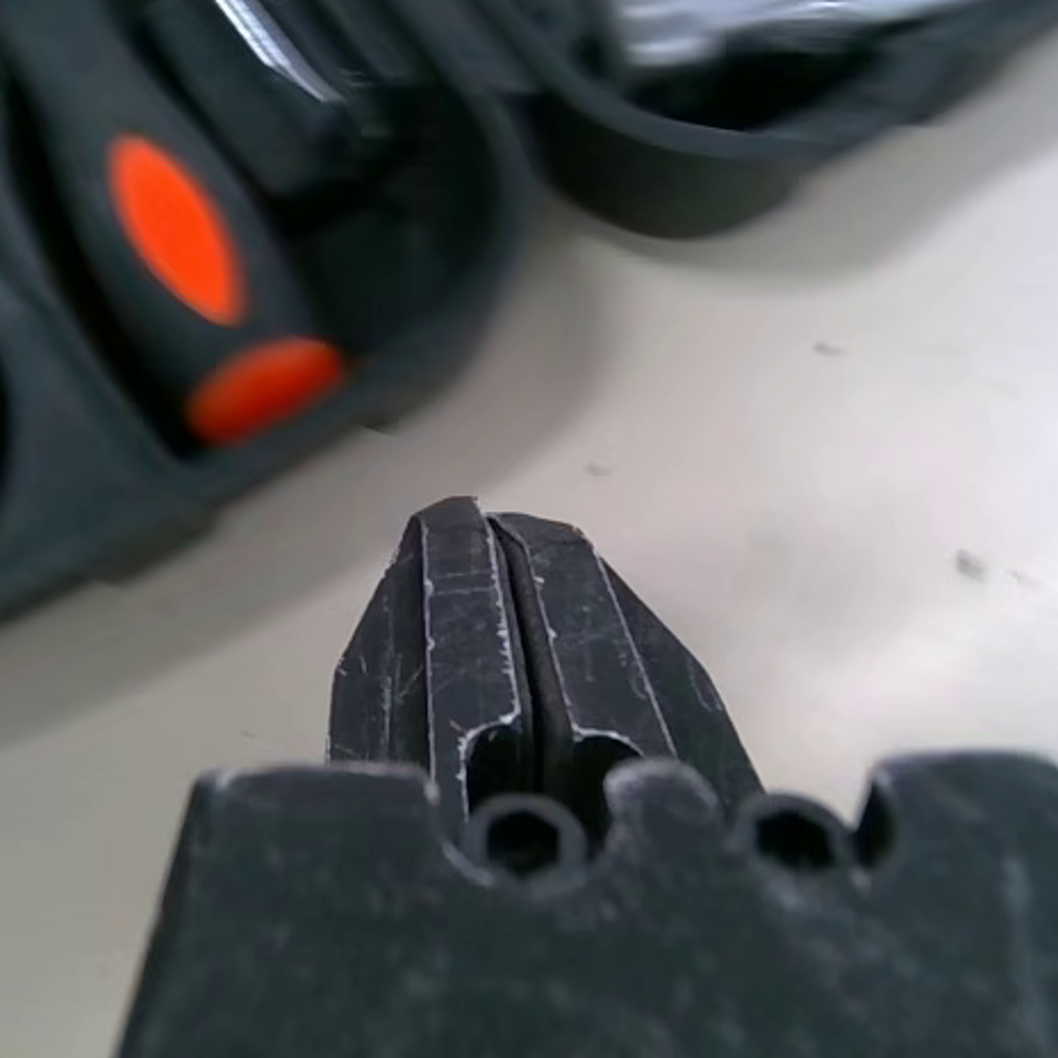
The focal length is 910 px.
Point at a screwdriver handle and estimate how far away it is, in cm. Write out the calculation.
Position in the image: (183, 260)
Edge pixels: (73, 225), (212, 147)
Apparent span = sqrt((212 - 73)**2 + (225 - 147)**2) = 159 px
True span ~ 2.4 cm
Depth = focal length * true span / apparent span = 910 * 2.4 / 159 = 13.7 cm
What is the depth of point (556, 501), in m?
0.14
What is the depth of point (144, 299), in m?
0.13
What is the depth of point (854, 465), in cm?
14.3
